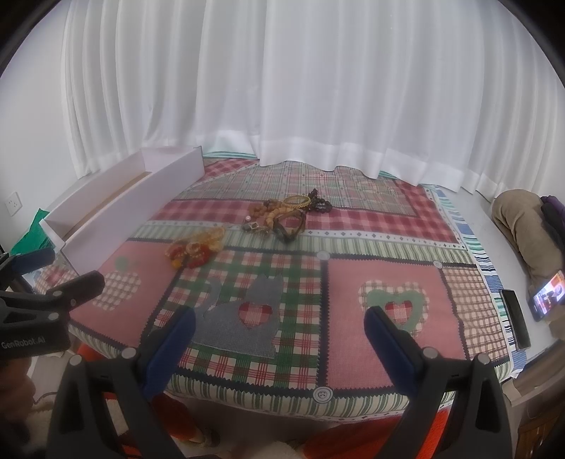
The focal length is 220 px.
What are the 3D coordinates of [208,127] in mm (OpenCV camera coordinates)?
(-261, -429, 692)

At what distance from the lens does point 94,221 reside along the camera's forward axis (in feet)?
1.028

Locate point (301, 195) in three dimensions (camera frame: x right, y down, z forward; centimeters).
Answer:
(5.5, -11.6, 51.5)

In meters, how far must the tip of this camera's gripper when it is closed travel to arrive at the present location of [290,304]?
0.183

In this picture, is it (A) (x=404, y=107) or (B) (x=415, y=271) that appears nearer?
(B) (x=415, y=271)

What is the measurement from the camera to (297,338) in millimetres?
263

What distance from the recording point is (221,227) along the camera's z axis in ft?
1.421

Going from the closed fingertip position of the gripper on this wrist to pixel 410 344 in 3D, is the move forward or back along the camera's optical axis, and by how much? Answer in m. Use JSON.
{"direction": "back", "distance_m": 0.060}

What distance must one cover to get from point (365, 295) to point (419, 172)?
50.6 cm

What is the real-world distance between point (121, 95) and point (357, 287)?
1040mm

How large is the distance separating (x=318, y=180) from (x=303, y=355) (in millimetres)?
477

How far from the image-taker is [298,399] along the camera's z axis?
0.201m

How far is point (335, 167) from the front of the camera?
63.8 cm

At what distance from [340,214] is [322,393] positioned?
36.8 cm

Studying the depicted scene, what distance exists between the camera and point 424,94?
1.387ft

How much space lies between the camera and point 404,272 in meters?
0.342

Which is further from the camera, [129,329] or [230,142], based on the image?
[230,142]

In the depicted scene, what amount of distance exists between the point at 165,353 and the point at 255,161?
2.324 feet

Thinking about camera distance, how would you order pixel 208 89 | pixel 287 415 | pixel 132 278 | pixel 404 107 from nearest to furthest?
pixel 287 415 → pixel 132 278 → pixel 404 107 → pixel 208 89

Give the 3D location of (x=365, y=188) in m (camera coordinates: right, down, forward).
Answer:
(0.246, -0.155, 0.566)

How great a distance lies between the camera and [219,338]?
259 millimetres

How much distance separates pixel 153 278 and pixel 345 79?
2.229ft

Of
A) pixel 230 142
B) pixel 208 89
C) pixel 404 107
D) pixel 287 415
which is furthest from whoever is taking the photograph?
pixel 230 142

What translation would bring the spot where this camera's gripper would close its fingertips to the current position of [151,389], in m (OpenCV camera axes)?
(-0.048, 0.017, -0.074)

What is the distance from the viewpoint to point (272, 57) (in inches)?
17.26

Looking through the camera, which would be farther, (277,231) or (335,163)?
(335,163)

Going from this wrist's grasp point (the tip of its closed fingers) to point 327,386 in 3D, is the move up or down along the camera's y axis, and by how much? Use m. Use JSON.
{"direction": "down", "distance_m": 0.133}
